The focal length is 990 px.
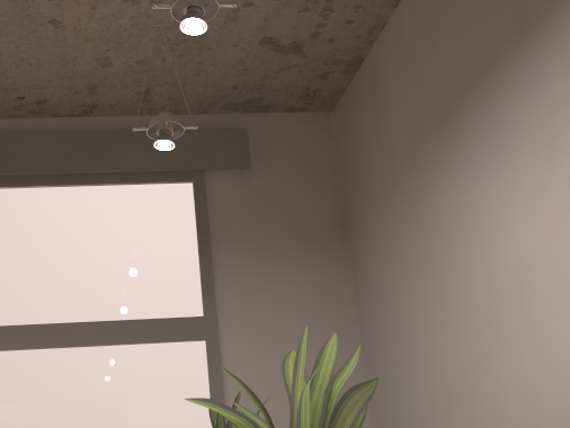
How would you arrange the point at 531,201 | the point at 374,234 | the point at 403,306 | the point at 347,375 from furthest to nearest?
the point at 374,234 → the point at 403,306 → the point at 531,201 → the point at 347,375

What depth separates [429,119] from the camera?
3389mm

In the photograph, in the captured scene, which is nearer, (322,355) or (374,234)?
(322,355)

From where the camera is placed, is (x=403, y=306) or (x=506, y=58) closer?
(x=506, y=58)

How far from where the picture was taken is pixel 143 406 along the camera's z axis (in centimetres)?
389

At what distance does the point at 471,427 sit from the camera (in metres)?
3.12

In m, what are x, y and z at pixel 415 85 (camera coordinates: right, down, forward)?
(0.44, -0.44, 3.51)

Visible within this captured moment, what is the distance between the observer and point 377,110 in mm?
3898

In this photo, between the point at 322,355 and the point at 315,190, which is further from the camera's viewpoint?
the point at 315,190

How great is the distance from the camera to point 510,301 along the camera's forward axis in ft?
9.33

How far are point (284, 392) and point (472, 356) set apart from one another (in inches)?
44.7

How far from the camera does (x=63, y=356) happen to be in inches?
153

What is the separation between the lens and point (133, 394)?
3.90m

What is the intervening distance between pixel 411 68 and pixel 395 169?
15.3 inches

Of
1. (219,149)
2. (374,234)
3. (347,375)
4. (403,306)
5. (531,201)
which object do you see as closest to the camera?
(347,375)

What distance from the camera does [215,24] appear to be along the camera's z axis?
11.9ft

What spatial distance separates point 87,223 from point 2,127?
1.83 ft

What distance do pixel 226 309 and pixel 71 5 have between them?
1.42 m

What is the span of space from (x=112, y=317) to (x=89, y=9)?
1.26 m

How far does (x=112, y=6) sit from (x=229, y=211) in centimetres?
115

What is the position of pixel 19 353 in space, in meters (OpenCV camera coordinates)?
(-1.05, 0.55, 3.86)

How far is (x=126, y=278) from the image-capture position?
13.3ft

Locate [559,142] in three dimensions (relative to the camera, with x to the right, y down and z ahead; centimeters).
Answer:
(68, -18, 257)
